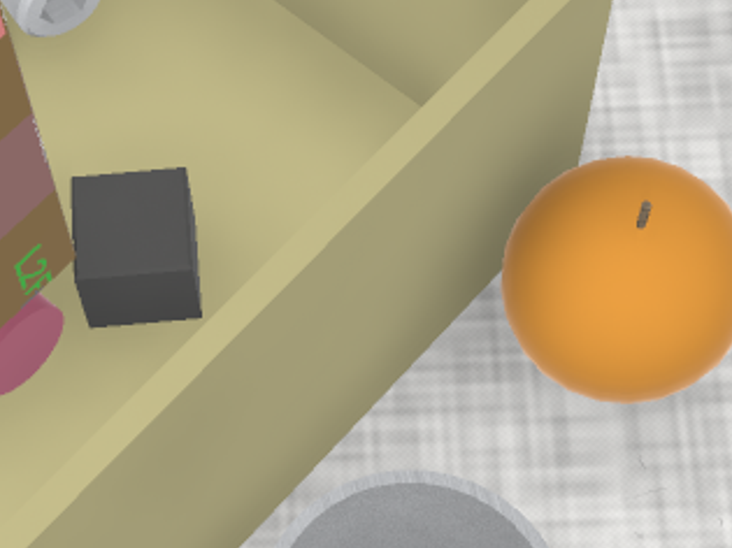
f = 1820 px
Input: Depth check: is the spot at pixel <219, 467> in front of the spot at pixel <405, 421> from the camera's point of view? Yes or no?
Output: Yes
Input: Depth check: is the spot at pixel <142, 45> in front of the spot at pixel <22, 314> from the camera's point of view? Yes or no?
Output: No
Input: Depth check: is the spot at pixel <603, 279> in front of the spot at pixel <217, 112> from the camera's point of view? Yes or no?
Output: Yes
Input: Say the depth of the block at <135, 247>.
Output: Approximately 50.1 centimetres
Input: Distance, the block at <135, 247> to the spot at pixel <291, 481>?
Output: Approximately 7.8 centimetres
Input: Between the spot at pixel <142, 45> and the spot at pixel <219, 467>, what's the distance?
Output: Approximately 17.9 centimetres
